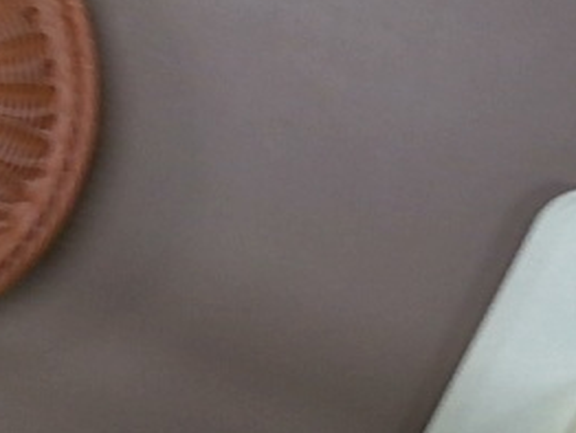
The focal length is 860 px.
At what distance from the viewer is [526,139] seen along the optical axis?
52.1 cm

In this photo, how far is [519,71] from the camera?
0.518 m

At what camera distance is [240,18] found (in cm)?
51.9

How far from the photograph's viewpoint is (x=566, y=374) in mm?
531

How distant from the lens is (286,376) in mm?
539

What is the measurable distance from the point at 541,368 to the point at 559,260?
0.216ft

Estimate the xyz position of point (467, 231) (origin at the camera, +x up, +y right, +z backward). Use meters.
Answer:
(-0.009, 0.105, -0.527)

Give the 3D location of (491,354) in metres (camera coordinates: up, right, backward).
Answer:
(-0.083, 0.120, -0.531)

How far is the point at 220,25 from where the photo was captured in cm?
51.9

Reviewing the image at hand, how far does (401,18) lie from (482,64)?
0.055 m

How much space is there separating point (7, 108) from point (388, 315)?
0.876ft

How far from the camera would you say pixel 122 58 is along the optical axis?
20.55 inches

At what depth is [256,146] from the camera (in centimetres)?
52.6

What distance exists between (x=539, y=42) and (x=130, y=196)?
261 millimetres

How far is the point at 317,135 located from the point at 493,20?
0.122 metres

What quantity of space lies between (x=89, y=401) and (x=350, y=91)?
0.257 meters

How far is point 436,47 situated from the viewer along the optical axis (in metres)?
0.518

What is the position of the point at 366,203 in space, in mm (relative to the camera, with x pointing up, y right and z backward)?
(8, 46, -527)
